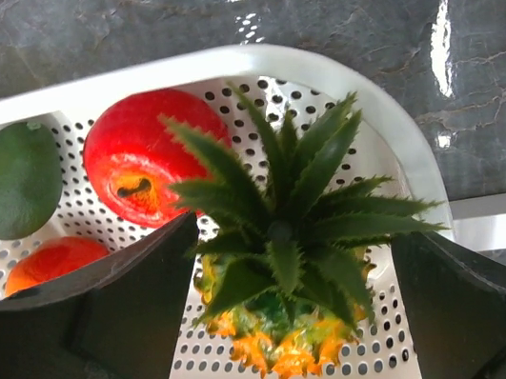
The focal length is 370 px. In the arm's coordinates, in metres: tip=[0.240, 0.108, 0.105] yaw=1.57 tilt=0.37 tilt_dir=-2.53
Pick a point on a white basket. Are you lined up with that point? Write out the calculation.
White basket: at (282, 76)
Spot straight below the gripper: (293, 220)
Error right in the picture ≈ -0.005 m
Error up in the picture ≈ 0.056 m
Picture right, in the arm's axes = (cos(yaw), sin(yaw)) = (cos(1.57), sin(1.57)) = (0.001, 1.000)
Picture up, in the arm's axes = (-sin(yaw), cos(yaw)) = (-1.000, 0.001)
Move = error right × picture right + error up × picture up = -0.005 × (0.001, 1.000) + 0.056 × (-1.000, 0.001) = (-0.056, -0.005) m
Goal = tip + move = (0.240, 0.108) + (-0.056, -0.005) = (0.184, 0.103) m
Length of the move = √((-0.056)² + (-0.005)²) = 0.056 m
Lined up (within 0.02 m)? 0.056 ≥ 0.02, so no
